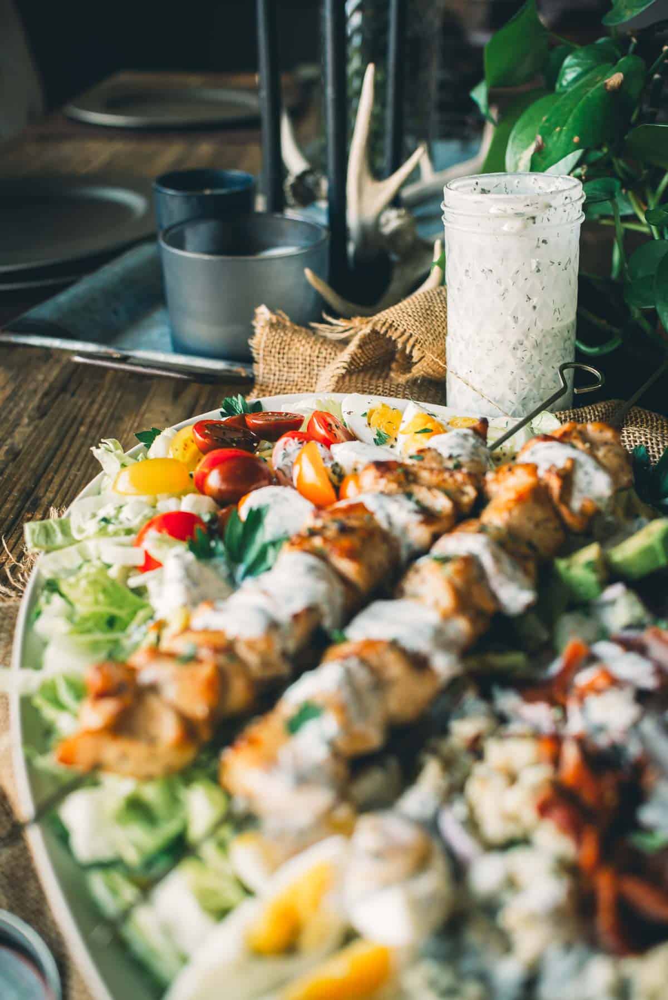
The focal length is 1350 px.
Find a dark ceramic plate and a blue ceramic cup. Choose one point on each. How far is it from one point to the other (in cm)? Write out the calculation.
Dark ceramic plate: pixel (163, 106), depth ≈ 159.9 cm
Blue ceramic cup: pixel (201, 195), depth ≈ 92.8 cm
Offset across the image ≈ 27.9 cm
Depth offset = 159.9 − 92.8 = 67.1 cm
Distance = √(offset across the image² + depth offset²) = √(27.9² + 67.1²) = 72.7 cm
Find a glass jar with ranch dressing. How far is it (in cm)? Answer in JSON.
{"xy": [510, 289], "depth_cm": 71.6}
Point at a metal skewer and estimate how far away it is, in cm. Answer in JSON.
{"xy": [554, 397], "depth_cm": 68.4}
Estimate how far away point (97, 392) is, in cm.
86.2
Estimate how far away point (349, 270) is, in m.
0.961
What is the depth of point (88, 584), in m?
0.613
